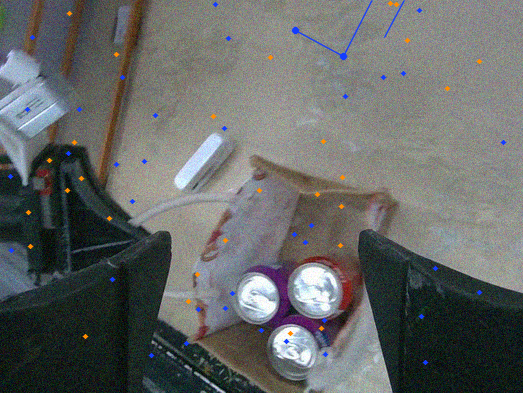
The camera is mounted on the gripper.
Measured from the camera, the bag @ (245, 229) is 36.6 centimetres away.
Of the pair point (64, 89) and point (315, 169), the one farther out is point (315, 169).
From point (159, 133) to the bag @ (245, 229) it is 30.3 centimetres.
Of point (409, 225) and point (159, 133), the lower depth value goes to point (409, 225).
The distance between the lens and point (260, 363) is 32.5 centimetres.
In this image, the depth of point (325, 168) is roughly 44.5 centimetres.
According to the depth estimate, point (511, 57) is 37.1 centimetres from the camera.
